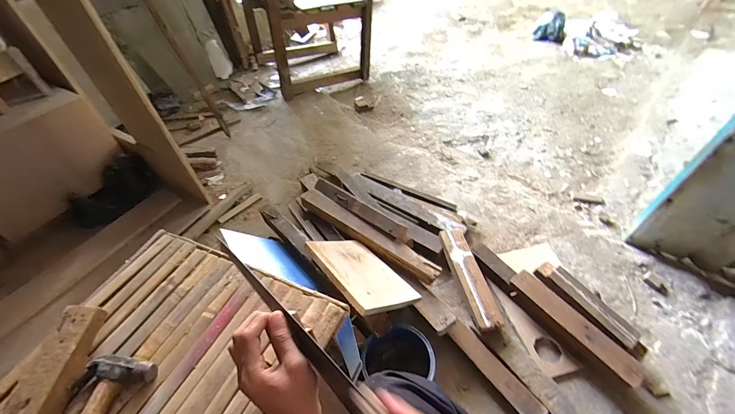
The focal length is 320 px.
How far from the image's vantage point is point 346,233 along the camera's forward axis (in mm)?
936

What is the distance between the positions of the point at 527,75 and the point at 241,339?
6.386 ft

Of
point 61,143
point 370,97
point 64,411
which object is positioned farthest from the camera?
point 370,97

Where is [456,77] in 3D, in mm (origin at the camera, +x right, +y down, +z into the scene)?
(495, -721, 1783)

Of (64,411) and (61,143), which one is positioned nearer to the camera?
(64,411)

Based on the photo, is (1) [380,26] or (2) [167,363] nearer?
(2) [167,363]

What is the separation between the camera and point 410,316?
0.818 meters

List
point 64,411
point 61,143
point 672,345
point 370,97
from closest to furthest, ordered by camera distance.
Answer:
1. point 64,411
2. point 672,345
3. point 61,143
4. point 370,97

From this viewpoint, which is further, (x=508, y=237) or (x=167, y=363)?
(x=508, y=237)

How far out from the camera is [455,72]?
1815 millimetres

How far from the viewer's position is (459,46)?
2024 millimetres

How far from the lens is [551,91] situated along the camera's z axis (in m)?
1.663

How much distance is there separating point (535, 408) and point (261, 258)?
0.700 meters

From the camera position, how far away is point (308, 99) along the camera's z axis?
5.253ft

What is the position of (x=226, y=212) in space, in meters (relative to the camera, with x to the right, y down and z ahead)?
(-0.489, 0.019, 1.104)

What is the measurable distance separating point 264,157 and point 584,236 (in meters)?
1.192

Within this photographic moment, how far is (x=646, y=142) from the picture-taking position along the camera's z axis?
1338 millimetres

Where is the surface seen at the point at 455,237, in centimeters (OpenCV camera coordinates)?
(25.9, 9.0, 93.8)

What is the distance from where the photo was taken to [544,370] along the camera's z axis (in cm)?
73.8

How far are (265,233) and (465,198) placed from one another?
0.701 meters

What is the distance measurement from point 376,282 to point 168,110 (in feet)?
4.452

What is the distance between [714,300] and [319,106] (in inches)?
60.56

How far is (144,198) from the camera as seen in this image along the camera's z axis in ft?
3.590
